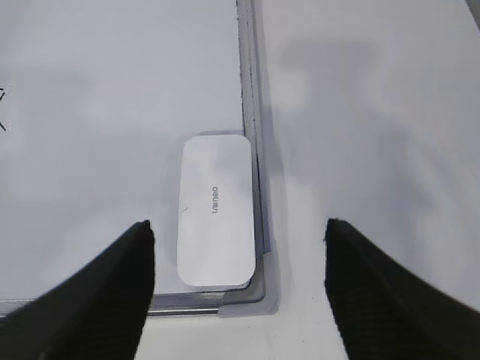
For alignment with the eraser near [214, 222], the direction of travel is left.
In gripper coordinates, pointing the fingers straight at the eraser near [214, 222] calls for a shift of 17 millimetres left and 92 millimetres down.
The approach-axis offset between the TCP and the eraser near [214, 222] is 154 millimetres.
